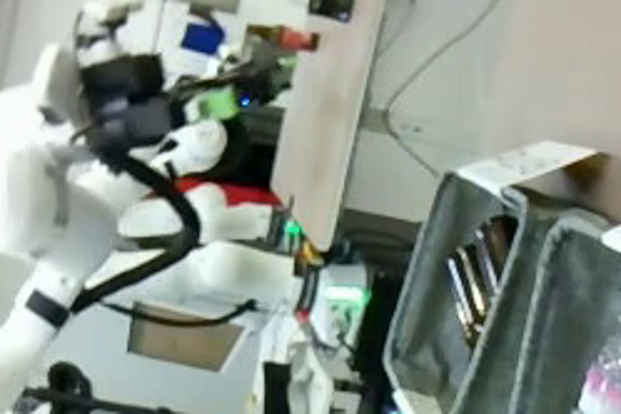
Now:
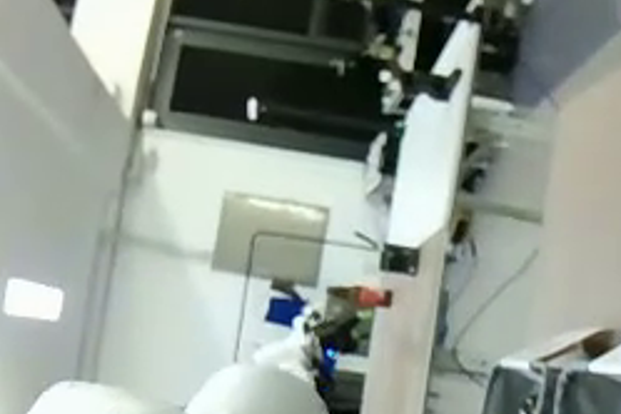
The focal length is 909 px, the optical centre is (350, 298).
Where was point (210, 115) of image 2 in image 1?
out of view
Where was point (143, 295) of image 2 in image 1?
[54, 18]
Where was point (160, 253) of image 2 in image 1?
out of view
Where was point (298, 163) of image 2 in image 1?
out of view
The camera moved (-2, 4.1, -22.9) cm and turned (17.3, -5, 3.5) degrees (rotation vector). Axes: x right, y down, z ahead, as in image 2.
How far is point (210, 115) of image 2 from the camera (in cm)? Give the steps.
Match in image 1: out of view, so can't triangulate
Estimated depth ≈ 474.7 cm
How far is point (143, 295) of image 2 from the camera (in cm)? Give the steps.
Match in image 1: (54, 18)
Lens distortion: too large to triangulate
Estimated depth ≈ 481.6 cm
